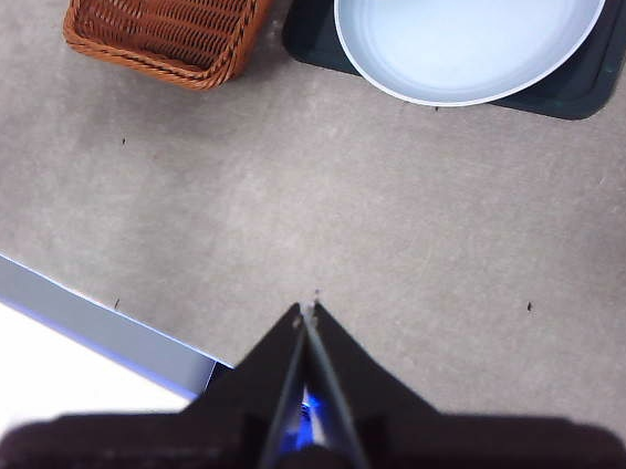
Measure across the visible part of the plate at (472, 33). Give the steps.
Real size ≈ 18.1 cm
Opposite edges: (337, 30), (590, 30)
Size in the image = 590 − 337 = 253 px
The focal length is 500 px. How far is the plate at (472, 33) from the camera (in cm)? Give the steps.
Depth = focal length × real size / size in the image = 500 × 18.1 / 253 = 35.8 cm
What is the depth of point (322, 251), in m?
0.41
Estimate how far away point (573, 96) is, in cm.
36.3
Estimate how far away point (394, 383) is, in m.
0.09
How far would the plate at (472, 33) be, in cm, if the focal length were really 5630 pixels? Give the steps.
Depth = focal length × real size / size in the image = 5630 × 18.1 / 253 = 402.8 cm
